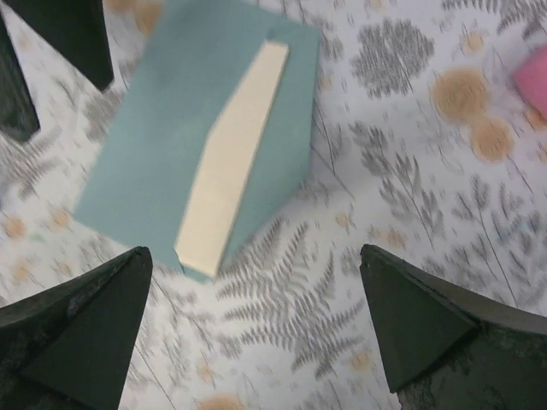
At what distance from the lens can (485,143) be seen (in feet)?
0.923

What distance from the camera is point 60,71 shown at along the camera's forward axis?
1.004 ft

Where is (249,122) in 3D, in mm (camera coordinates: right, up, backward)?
(-20, 65, -294)

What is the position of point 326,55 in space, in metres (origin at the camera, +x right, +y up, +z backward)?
(0.041, 0.117, -0.291)

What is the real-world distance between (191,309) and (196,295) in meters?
0.012

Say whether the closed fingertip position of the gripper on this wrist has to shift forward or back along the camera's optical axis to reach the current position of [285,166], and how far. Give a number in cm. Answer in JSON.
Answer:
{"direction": "forward", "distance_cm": 14.2}

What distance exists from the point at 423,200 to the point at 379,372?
135mm

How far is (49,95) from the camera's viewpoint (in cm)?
30.6

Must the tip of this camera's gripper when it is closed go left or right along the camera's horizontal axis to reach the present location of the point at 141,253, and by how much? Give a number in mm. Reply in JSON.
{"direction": "left", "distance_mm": 42}

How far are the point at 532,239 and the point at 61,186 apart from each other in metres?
0.373

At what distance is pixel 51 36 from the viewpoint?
8.79 inches

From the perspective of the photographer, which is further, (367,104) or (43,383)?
(367,104)

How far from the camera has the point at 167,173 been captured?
11.70 inches

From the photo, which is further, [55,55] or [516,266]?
[55,55]

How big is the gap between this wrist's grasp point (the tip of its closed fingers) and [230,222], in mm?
146

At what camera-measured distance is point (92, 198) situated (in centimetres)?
30.1

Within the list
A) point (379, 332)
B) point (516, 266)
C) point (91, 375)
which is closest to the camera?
point (91, 375)

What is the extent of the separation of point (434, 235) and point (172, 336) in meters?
0.220

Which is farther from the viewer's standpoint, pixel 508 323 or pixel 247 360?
pixel 247 360

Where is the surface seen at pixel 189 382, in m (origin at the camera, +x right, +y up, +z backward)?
(-0.068, -0.142, -0.291)

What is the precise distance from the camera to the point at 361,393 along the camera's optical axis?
0.282m

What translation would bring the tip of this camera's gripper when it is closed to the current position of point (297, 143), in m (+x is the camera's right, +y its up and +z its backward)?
(0.025, 0.068, -0.142)

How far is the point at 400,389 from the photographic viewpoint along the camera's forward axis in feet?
0.364

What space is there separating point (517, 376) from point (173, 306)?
268 mm

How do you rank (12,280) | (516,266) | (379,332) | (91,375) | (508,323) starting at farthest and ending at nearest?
(12,280)
(516,266)
(379,332)
(91,375)
(508,323)

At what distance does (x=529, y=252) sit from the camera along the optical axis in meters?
0.277

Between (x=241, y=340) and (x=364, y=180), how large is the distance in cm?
15.7
